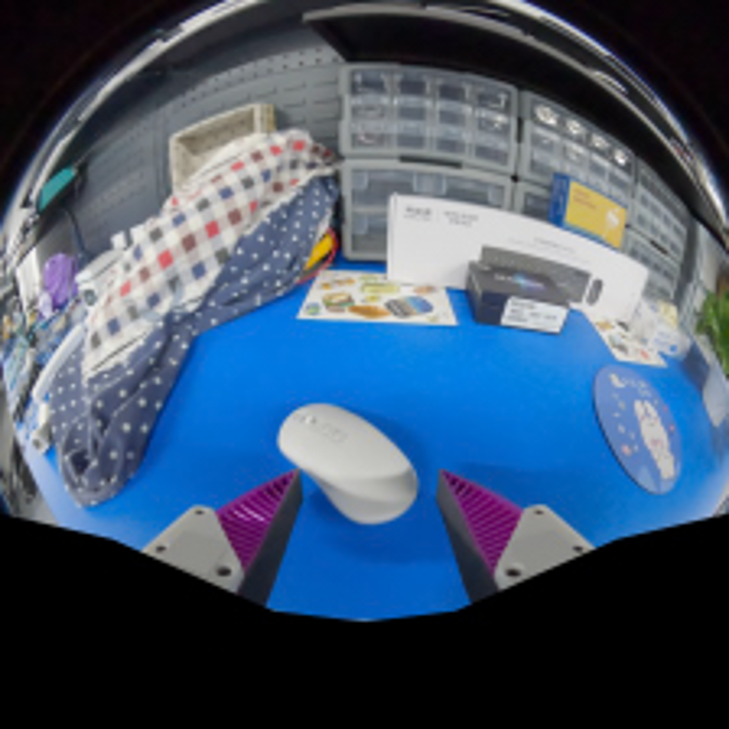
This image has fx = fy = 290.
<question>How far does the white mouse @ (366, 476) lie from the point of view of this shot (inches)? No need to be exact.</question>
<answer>Roughly 7 inches from the viewpoint.</answer>
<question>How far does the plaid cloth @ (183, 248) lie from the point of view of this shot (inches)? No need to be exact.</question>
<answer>Roughly 11 inches from the viewpoint.</answer>
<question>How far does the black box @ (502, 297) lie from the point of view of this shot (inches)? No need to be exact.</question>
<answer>Roughly 13 inches from the viewpoint.</answer>
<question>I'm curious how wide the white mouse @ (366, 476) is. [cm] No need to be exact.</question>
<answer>6 centimetres, roughly.</answer>
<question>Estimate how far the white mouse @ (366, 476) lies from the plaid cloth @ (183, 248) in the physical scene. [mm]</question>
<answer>roughly 322 millimetres</answer>
